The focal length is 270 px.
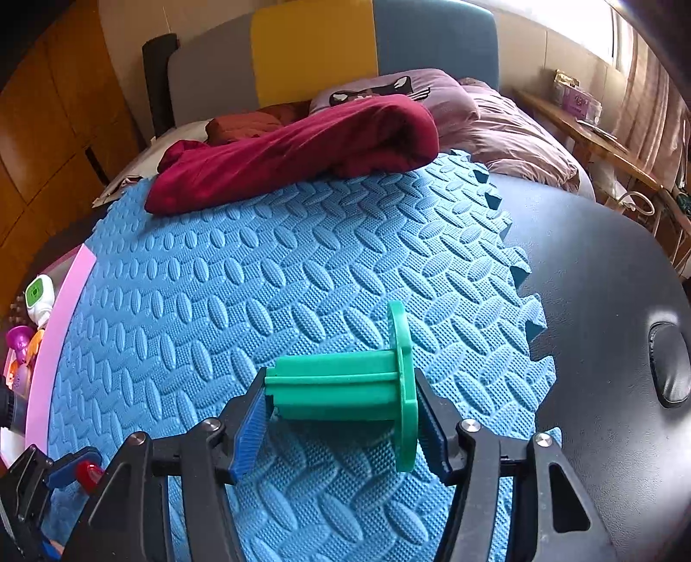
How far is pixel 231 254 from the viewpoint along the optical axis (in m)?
0.193

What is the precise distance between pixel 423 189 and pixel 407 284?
112 mm

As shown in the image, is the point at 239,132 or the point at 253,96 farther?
the point at 253,96

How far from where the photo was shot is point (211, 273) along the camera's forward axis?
0.604 feet

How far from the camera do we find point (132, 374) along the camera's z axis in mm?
143

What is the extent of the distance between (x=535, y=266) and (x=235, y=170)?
284 mm

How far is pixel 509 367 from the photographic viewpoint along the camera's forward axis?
12.7cm

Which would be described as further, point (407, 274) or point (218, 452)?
point (407, 274)

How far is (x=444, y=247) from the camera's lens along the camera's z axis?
0.179m

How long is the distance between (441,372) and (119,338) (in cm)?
23.5

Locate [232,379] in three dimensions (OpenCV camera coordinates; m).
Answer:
(-0.061, 0.044, 0.138)

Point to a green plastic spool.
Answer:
(341, 385)

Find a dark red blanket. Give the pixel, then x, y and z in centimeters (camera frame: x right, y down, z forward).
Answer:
(298, 151), at (-3.5, -12.9, 20.1)

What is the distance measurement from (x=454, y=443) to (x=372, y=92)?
2.192 ft

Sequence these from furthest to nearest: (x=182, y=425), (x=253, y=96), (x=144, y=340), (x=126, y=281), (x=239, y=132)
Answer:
(x=253, y=96) > (x=239, y=132) > (x=126, y=281) > (x=144, y=340) > (x=182, y=425)

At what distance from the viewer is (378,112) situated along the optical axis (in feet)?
0.551

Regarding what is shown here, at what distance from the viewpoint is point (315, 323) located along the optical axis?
15.3cm

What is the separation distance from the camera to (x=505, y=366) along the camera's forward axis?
12.7 cm

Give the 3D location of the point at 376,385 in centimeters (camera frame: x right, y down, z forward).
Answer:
(1.4, 3.3, 9.9)
